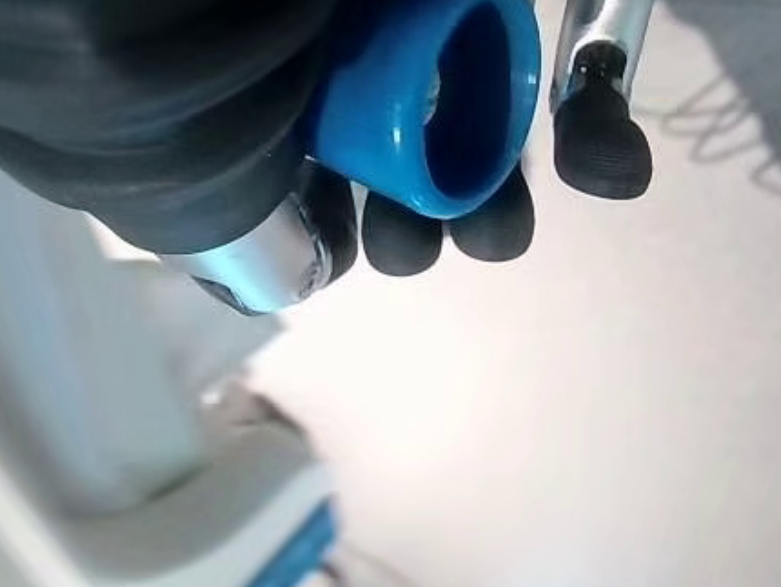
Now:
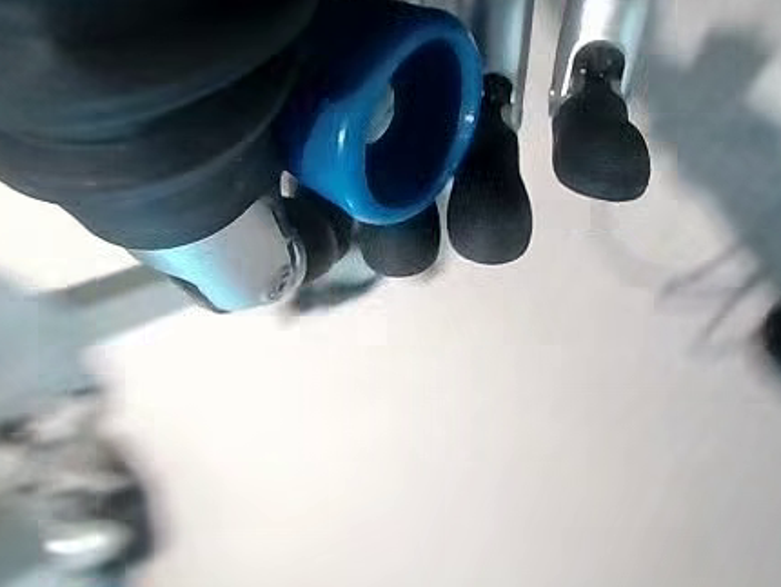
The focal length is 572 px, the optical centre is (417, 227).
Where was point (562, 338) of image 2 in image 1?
[653, 230]
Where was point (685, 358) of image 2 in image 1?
[776, 224]
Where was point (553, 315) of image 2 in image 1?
[640, 211]
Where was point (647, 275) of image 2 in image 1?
[726, 155]
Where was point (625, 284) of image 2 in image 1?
[706, 167]
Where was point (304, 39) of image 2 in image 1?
on the gripper
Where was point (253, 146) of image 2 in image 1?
on the gripper
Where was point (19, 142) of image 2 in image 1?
on the gripper
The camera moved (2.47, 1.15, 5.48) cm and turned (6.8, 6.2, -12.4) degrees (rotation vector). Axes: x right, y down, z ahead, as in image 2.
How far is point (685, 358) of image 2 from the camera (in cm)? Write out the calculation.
In image 1: (776, 224)
Lens distortion: small
Corrected for the turn = (776, 224) rotated by (-6.8, -6.2, 12.4) degrees = (685, 357)
Shift in y = 357 − 358 = -1 px, too small to triangulate
Depth by eye ≈ 49.5 cm
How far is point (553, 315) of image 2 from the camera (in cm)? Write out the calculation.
In image 1: (640, 211)
Lens distortion: small
Corrected for the turn = (640, 211) rotated by (-6.8, -6.2, 12.4) degrees = (564, 318)
Shift in x = 564 − 553 = 11 px
Pixels from centre = 564 − 417 = 147 px
Depth = (focal length × move right − pixels from centre × move ahead) ÷ shift = (572 × 2.47 − 147 × 5.48) ÷ 11 = (1412.84 − 805.56) ÷ 11 = 607.28 ÷ 11 = 55.2 cm
